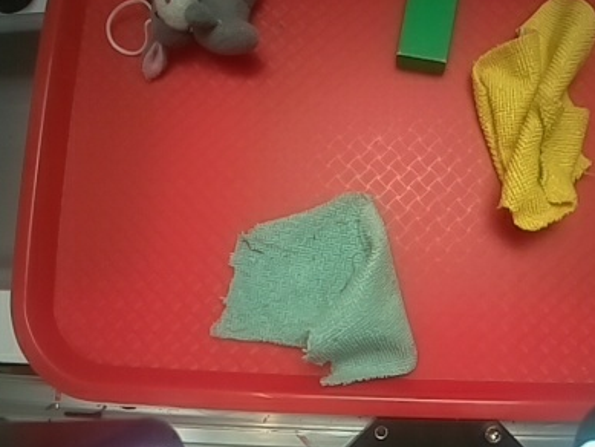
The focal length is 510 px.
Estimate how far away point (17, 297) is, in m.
0.285
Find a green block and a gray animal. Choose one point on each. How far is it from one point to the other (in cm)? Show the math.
Green block: at (430, 19), depth ≈ 29.6 cm
Gray animal: at (202, 13), depth ≈ 26.3 cm
Offset in the image plane ≈ 12.6 cm
Depth offset = 29.6 − 26.3 = 3.3 cm
Straight-line distance = √(offset in the image plane² + depth offset²) = √(12.6² + 3.3²) = 13.0 cm
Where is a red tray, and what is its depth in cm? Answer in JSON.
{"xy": [74, 332], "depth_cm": 29.4}
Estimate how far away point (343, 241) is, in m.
0.286
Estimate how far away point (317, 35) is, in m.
0.307
